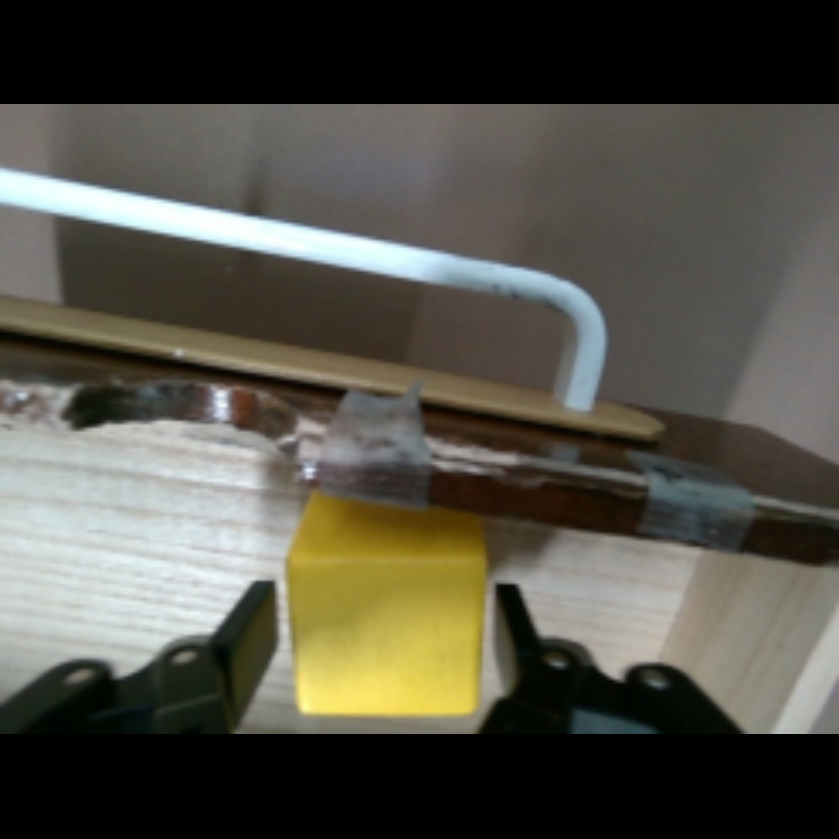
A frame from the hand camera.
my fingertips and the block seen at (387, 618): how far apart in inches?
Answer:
1.6 in
